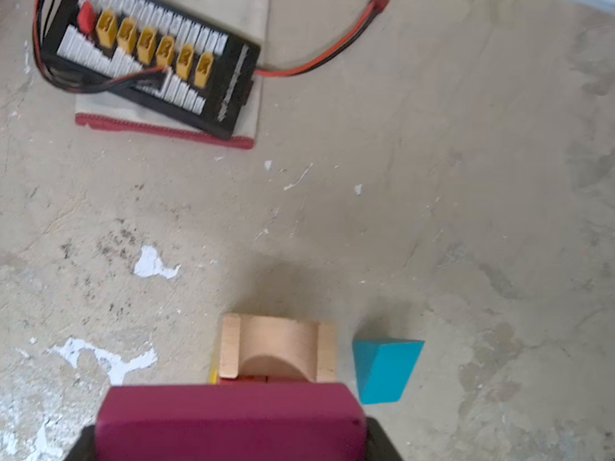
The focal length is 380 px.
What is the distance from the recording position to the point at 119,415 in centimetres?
7.7

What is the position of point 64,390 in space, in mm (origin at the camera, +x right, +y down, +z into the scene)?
(-156, 97, 217)

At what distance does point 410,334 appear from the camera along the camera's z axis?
29.9 centimetres

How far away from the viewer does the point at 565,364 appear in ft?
1.096

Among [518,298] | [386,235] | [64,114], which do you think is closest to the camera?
[64,114]

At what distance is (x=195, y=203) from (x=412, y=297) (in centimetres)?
17.1

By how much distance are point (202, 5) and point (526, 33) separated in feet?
0.932

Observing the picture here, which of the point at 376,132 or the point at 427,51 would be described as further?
the point at 427,51

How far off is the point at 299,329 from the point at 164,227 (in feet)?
0.392

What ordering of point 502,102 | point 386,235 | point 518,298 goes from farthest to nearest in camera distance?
point 502,102 → point 518,298 → point 386,235

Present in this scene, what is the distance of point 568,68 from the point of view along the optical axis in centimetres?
39.3

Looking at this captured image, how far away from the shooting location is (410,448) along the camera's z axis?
0.932 feet

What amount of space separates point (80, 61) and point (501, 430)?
37.9 cm

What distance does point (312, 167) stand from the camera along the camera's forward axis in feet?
0.981

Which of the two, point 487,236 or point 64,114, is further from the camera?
point 487,236

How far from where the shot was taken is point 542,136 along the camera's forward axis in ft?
1.213

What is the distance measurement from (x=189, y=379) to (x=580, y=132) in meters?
0.371

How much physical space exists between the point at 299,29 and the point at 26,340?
0.300 m

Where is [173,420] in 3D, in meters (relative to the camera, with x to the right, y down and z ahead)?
(-0.029, 0.039, 0.078)

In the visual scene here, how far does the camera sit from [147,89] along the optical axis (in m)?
0.241

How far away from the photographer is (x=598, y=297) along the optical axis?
35.5 centimetres

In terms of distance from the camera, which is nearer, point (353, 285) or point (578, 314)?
point (353, 285)

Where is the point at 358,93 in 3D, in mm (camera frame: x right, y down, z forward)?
(37, -103, 324)
